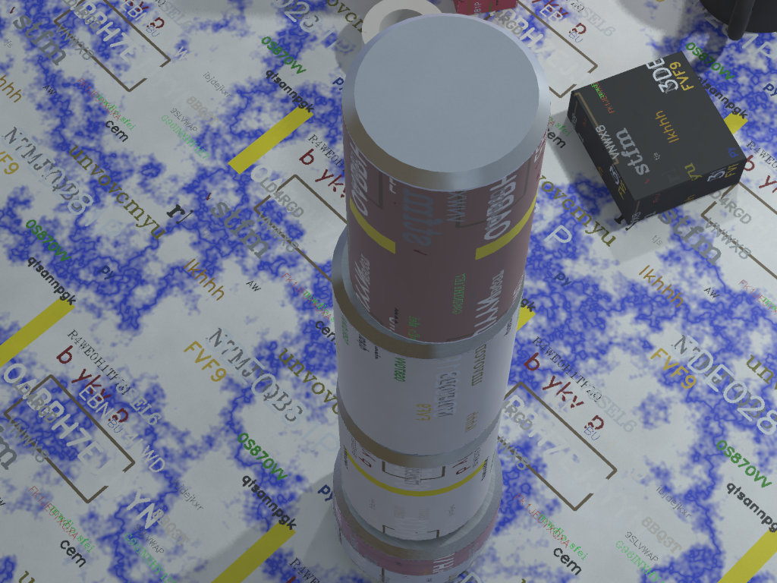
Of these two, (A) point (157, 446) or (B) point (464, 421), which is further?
(A) point (157, 446)

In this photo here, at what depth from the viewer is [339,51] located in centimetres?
101.7

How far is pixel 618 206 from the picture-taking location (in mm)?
966

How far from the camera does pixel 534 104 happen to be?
1.685 feet

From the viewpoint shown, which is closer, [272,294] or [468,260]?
[468,260]

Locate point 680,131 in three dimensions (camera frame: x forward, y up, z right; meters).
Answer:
(0.958, 0.093, 0.170)

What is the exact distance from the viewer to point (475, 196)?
20.09 inches

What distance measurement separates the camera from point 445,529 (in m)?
0.795

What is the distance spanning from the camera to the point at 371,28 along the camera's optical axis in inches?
39.42

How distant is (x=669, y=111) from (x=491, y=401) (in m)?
0.342

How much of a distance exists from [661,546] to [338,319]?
0.318 m

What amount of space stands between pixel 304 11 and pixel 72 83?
0.494 feet

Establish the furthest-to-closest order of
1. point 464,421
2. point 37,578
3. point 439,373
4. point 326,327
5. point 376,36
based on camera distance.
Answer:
point 326,327
point 37,578
point 464,421
point 439,373
point 376,36

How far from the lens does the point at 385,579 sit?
0.857 metres

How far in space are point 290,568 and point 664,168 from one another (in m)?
0.312

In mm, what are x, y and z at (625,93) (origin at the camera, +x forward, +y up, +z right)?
(970, 116, 140)

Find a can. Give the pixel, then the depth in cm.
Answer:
[441,173], 50.3 cm

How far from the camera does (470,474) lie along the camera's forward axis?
0.740m
